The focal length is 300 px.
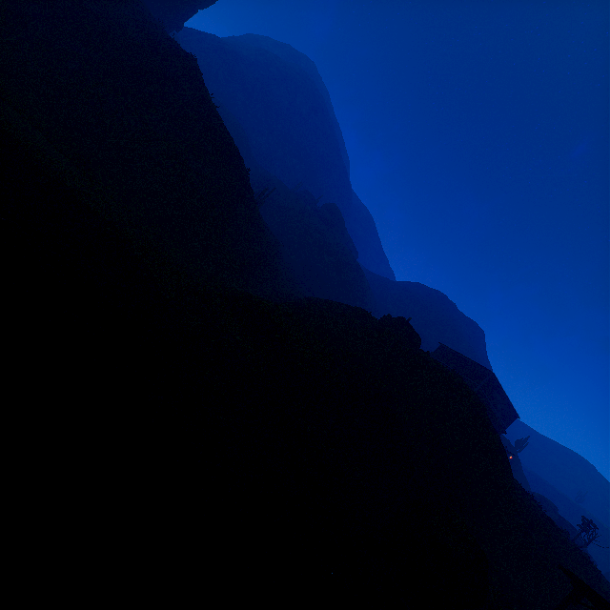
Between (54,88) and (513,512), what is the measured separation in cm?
3777

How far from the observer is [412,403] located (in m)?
19.1

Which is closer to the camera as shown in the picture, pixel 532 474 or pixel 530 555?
pixel 530 555

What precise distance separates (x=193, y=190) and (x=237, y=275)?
795 cm

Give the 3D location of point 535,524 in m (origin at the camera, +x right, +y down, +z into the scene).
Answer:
(15.25, 14.55, 20.20)

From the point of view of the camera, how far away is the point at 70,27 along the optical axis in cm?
2147

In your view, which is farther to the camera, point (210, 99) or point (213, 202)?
point (210, 99)

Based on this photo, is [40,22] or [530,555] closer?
[530,555]

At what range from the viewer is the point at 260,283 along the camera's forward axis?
3334cm

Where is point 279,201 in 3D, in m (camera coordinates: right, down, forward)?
(-5.00, -20.47, 60.38)

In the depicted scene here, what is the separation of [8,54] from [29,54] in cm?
116

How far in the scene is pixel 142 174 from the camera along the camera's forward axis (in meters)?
21.3

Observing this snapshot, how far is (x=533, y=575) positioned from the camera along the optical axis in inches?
687

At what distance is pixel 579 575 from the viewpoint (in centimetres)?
1995

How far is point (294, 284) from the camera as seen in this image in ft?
149

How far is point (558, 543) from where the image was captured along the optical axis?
70.5 ft

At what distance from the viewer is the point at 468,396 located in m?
21.2

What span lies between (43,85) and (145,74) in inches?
343

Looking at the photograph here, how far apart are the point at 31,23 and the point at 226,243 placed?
59.1 feet

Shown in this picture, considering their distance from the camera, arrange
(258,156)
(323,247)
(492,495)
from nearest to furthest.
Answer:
(492,495) → (323,247) → (258,156)

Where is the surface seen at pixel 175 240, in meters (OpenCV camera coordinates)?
(-9.32, -4.64, 22.00)

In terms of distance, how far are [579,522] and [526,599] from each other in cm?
7538

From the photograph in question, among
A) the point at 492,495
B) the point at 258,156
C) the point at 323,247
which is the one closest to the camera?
the point at 492,495
